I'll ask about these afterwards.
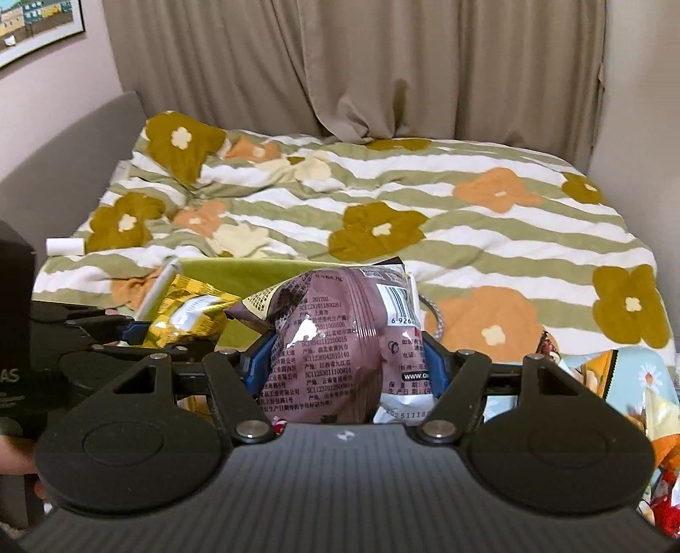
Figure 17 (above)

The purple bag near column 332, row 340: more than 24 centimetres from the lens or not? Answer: No.
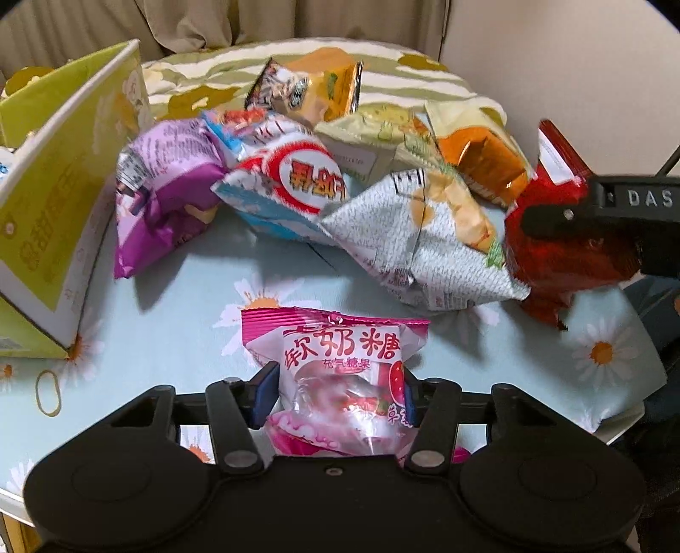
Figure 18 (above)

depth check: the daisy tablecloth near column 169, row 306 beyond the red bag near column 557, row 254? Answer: Yes.
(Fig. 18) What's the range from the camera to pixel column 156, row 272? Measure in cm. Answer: 21.0 centimetres.
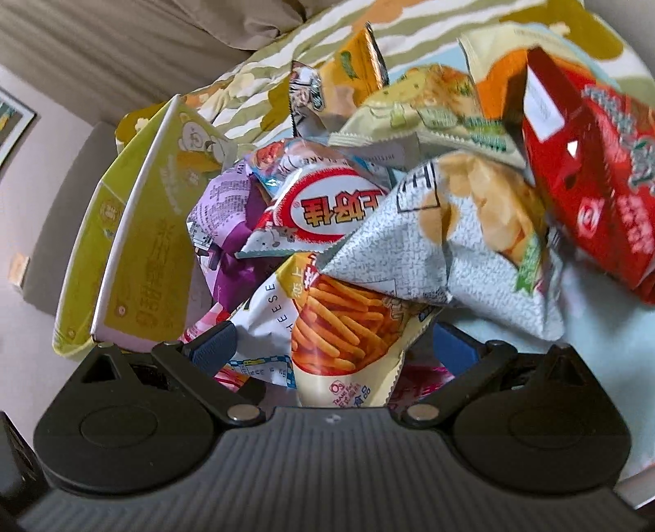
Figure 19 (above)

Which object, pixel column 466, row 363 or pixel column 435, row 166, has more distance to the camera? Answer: Pixel column 435, row 166.
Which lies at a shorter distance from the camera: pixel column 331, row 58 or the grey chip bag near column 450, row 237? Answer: The grey chip bag near column 450, row 237.
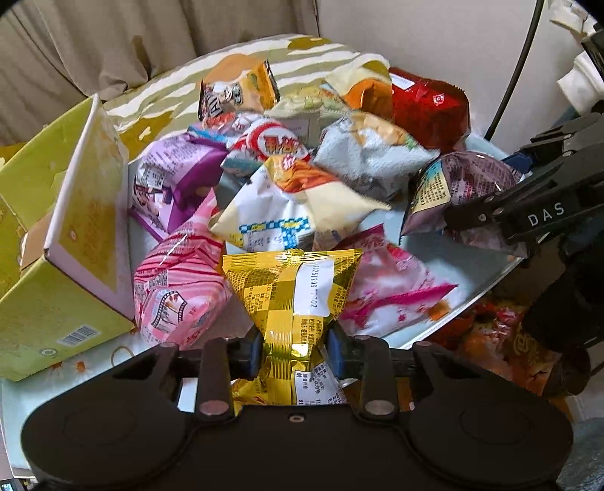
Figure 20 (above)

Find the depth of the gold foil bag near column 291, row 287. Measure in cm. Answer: 13.5 centimetres.
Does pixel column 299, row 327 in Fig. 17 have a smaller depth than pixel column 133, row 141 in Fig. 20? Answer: Yes.
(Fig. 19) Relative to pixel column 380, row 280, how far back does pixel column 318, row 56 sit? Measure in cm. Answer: 62.3 centimetres.
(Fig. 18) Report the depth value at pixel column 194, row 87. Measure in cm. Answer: 70.8 centimetres.
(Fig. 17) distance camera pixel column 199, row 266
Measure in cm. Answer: 30.0 centimetres.
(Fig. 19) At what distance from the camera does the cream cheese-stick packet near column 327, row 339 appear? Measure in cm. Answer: 11.5 centimetres.
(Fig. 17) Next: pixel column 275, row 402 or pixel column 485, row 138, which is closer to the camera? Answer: Pixel column 275, row 402.
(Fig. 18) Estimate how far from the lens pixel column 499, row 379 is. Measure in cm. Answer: 18.4 centimetres.
